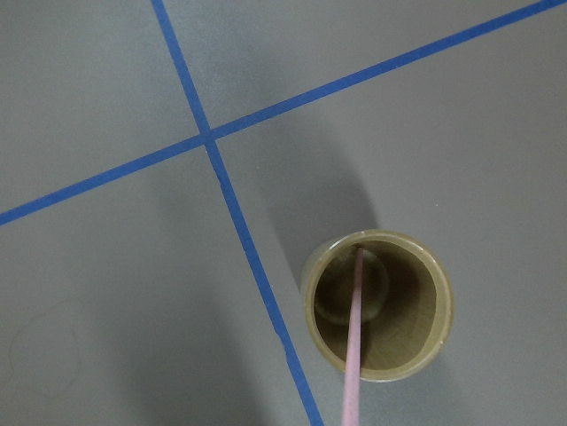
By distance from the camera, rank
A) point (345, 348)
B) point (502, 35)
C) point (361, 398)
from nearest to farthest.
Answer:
point (345, 348) → point (361, 398) → point (502, 35)

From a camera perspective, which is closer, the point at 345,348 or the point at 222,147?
the point at 345,348

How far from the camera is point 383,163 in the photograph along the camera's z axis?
355 millimetres

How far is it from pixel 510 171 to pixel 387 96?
124mm

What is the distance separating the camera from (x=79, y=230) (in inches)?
14.10

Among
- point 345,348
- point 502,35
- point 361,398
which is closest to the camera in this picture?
point 345,348

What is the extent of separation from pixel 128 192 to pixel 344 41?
9.21 inches

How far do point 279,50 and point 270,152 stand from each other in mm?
93

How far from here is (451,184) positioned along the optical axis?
35.2 cm

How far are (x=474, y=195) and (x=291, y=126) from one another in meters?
0.169

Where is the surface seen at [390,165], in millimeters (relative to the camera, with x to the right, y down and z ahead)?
(92, -40, 355)

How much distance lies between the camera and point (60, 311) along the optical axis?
35.2 centimetres

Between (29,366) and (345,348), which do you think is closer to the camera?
(345,348)

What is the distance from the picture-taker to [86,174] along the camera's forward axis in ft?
1.190

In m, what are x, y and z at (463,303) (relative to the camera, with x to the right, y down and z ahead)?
(0.150, 0.076, 0.343)

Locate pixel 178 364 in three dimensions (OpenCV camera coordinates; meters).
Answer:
(-0.089, 0.128, 0.345)

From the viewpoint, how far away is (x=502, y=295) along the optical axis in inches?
13.48

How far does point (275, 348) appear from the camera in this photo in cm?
34.4

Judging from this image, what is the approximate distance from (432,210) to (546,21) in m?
0.199

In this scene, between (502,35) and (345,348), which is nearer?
(345,348)

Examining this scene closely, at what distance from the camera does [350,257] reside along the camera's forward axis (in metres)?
0.339

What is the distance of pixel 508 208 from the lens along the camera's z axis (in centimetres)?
34.9

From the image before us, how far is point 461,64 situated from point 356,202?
15.4cm
